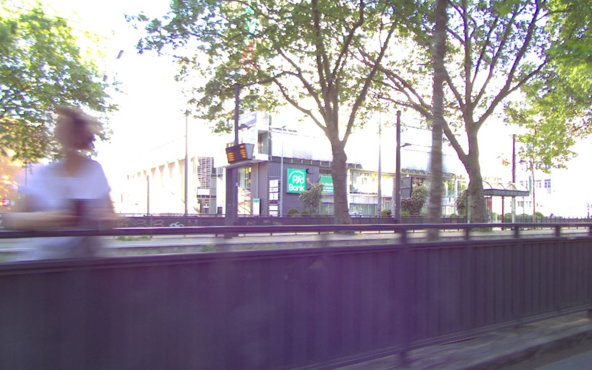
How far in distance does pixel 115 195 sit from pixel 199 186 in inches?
2560

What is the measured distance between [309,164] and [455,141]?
2434 centimetres

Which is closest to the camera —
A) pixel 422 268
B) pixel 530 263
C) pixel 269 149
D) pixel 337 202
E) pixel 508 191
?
pixel 422 268

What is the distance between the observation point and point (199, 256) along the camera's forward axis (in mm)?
10456

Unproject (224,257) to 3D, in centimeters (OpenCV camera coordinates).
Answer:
(-190, 184, 1065)

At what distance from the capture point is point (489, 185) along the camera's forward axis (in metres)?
26.9

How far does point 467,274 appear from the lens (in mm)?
3346

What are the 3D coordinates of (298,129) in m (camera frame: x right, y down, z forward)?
(0.23, -6.05, 47.42)

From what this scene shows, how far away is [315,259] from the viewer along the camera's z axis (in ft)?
33.7

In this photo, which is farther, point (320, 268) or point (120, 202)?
point (320, 268)

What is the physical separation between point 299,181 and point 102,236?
45427 mm

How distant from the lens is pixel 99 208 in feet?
6.24

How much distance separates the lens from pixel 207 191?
217 feet

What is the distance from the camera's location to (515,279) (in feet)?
12.4

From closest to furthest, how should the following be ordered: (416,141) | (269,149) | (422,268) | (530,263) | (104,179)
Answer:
(104,179) < (422,268) < (530,263) < (269,149) < (416,141)

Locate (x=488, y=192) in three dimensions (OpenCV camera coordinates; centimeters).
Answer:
(1204, 45, 2687)

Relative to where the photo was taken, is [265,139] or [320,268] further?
[265,139]

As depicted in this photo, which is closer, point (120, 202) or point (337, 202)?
point (120, 202)

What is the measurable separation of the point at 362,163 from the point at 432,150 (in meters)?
49.7

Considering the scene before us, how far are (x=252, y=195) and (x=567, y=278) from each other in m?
43.2

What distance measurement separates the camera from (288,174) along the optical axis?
4636 centimetres

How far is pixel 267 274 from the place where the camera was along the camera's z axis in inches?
325

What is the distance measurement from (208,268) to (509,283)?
20.5 ft
